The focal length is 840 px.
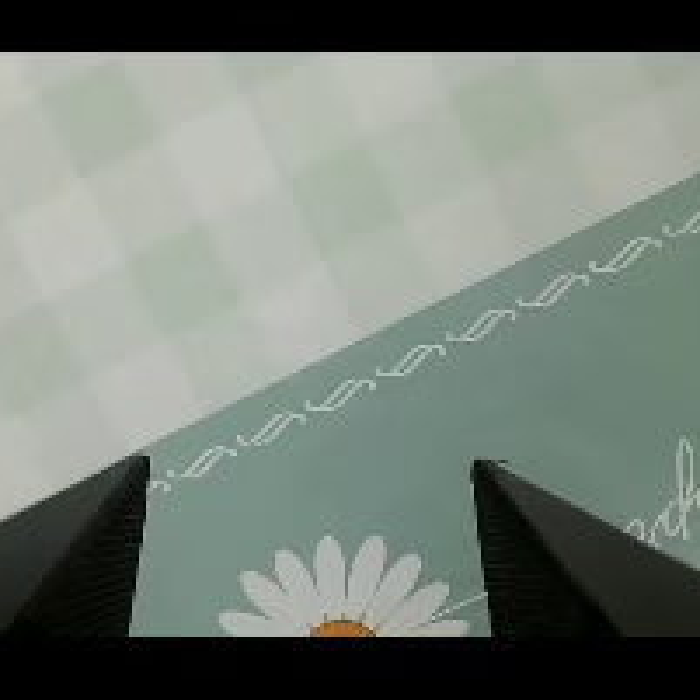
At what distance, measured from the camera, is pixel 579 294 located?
1.214 ft

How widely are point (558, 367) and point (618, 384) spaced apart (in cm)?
2.8

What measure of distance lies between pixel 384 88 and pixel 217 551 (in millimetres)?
217

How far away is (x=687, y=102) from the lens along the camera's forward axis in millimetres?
361

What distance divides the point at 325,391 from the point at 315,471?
0.037m

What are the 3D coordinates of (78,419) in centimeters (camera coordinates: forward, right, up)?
(36.9, -12.1, -3.1)

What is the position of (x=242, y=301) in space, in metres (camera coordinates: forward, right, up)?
(0.365, -0.047, 0.021)

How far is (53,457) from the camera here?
0.371m

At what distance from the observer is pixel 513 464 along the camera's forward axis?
0.378 m

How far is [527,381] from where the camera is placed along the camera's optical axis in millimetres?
374

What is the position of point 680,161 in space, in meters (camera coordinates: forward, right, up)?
(0.364, 0.142, 0.081)

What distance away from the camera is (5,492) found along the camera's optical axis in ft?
1.223

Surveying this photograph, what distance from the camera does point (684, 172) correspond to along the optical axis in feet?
1.196

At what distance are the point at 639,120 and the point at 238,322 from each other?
0.192m

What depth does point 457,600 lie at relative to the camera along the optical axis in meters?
0.386

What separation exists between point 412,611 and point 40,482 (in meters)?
0.180

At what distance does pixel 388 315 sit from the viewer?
1.207 ft

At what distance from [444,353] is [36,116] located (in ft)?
0.663
